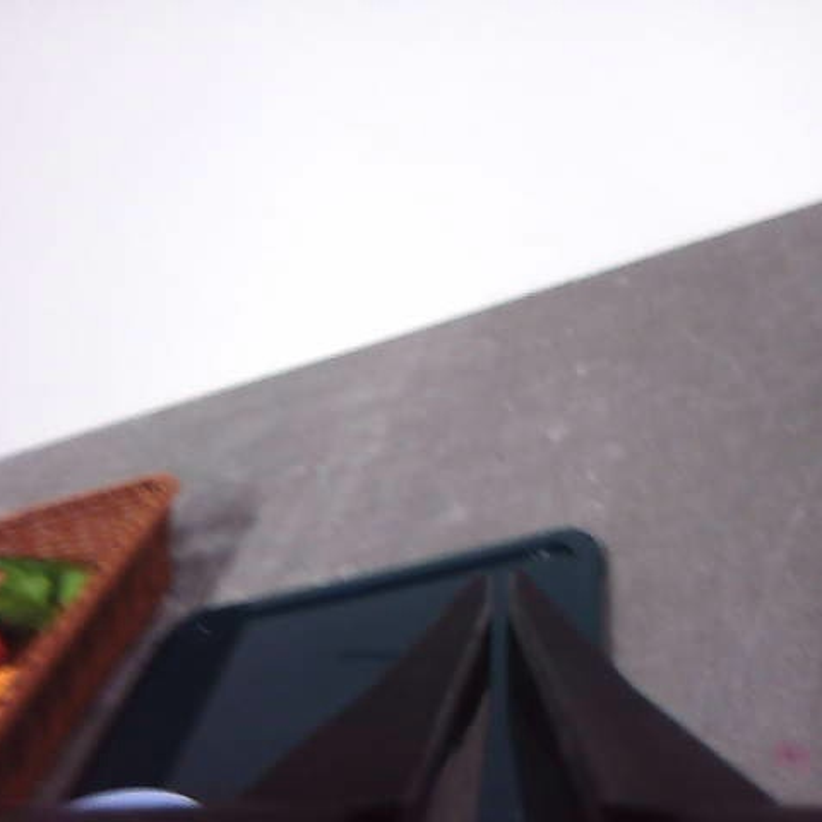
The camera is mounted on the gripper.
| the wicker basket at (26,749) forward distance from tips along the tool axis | 185 millimetres |
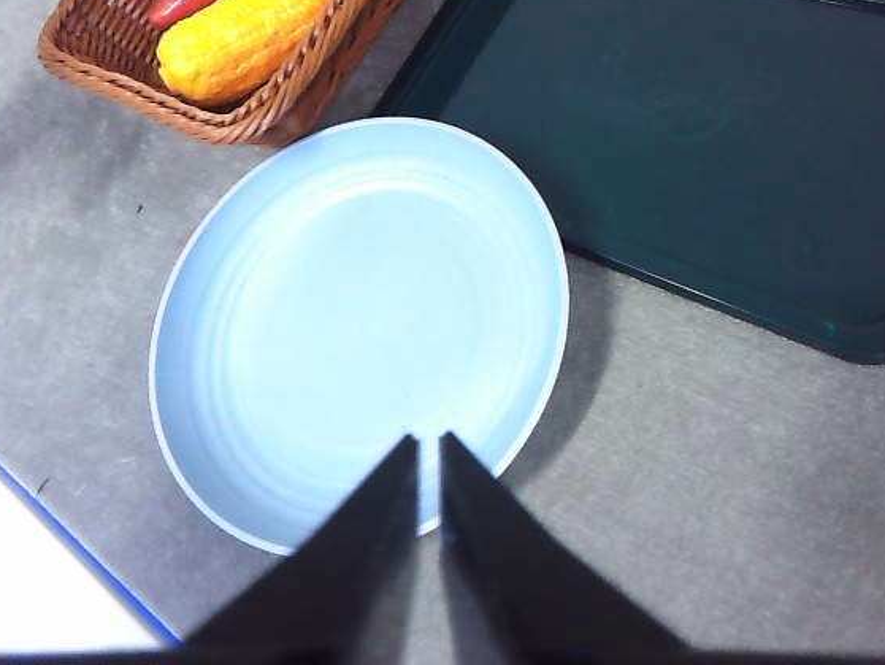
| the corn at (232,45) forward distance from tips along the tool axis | 274 millimetres |
